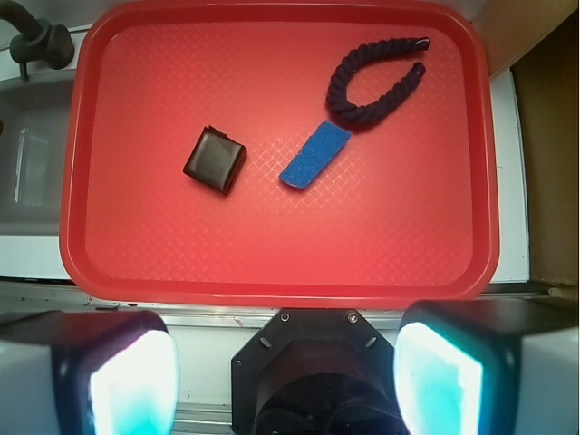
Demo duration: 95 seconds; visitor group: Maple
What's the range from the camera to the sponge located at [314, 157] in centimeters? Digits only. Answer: 24.6
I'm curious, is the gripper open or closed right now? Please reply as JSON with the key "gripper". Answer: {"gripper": "open"}
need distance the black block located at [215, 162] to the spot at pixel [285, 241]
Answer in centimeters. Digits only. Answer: 8.6
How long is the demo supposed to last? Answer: 95 seconds
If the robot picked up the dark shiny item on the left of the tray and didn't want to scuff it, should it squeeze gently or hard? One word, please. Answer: Gently
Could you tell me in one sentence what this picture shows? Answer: A robot gripper is over a red tray holding a small dark leather-like item, a blue spongy block and a curved piece of dark twisted rope, with a small sink at the left.
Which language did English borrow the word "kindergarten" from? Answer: German
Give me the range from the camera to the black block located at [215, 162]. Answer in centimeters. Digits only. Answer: 23.9
